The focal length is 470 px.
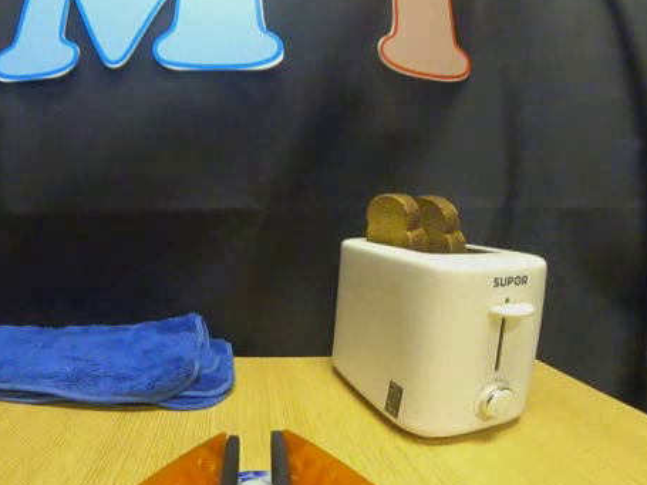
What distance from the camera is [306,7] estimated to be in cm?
48.7

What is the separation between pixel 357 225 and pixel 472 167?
186mm

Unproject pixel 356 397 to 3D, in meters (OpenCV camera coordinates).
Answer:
(0.036, 0.170, 0.419)

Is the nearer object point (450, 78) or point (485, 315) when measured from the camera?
point (485, 315)

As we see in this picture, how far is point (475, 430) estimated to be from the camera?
33.0cm

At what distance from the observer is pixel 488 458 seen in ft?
0.989

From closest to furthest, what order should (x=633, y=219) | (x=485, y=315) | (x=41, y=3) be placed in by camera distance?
(x=485, y=315)
(x=41, y=3)
(x=633, y=219)

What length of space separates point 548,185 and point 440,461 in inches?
17.83

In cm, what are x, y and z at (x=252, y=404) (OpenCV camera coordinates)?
(-6.1, 16.9, 39.0)

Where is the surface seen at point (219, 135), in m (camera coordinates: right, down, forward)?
(-0.111, -0.132, 0.473)

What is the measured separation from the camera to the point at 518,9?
58.0 centimetres

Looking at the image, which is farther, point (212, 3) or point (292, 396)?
point (212, 3)

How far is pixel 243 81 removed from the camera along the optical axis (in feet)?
1.557

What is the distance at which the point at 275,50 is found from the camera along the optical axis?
1.575 feet

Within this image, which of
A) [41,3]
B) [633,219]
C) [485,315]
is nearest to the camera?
[485,315]

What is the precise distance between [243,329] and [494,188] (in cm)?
38.3

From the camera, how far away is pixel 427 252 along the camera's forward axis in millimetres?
387

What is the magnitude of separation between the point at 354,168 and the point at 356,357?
243mm

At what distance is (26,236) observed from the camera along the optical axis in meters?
0.429

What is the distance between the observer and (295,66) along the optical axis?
1.604 ft

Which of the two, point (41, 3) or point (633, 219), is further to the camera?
point (633, 219)

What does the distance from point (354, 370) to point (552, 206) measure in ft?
1.265

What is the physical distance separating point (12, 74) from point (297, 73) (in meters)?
0.336
